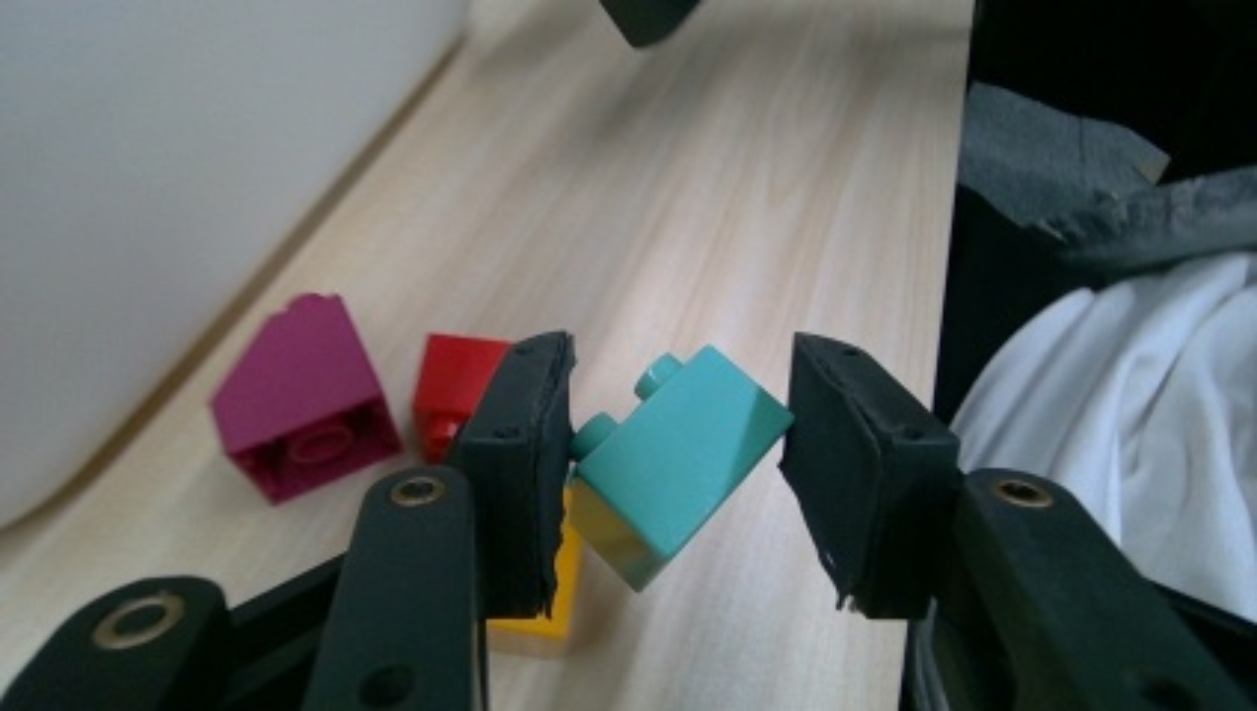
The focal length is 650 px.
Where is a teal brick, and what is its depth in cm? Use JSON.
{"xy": [674, 463], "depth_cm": 8.3}
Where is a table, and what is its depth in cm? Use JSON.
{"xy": [772, 194], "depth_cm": 23.2}
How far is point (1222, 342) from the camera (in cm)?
21.1
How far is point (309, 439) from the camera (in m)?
0.14
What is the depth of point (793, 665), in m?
0.15
